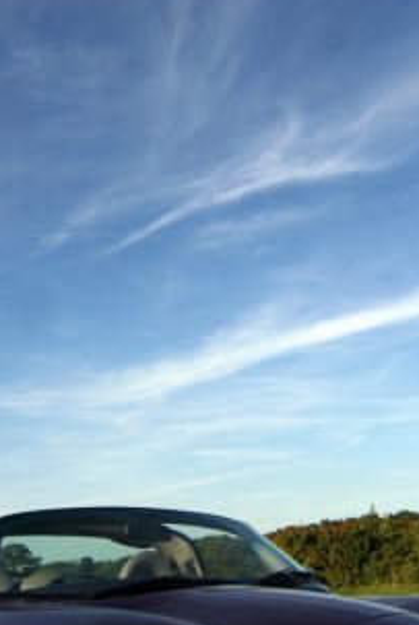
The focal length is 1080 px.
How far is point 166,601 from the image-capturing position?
9.83ft

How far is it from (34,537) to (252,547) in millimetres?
818

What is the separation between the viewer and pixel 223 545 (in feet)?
13.0

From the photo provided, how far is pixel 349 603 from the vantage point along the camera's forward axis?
312 centimetres

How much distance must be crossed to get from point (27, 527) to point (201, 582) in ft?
2.54

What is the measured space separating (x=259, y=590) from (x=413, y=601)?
0.61 m

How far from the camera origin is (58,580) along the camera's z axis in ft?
11.4

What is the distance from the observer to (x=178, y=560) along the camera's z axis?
3.79 meters

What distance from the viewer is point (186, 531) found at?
4022 millimetres

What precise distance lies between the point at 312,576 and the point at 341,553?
20.5 metres

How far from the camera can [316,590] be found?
145 inches

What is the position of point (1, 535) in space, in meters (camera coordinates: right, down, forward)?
(-0.72, 0.79, 3.78)

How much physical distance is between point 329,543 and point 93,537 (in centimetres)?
2085

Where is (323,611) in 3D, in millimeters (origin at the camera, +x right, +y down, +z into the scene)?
(315, 838, 2927)

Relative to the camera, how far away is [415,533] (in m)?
22.5

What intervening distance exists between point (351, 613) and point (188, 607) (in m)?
0.46

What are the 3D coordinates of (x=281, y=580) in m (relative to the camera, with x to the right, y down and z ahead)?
(0.25, 0.96, 3.74)

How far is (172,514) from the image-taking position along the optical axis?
13.5 ft

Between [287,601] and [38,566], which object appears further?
[38,566]
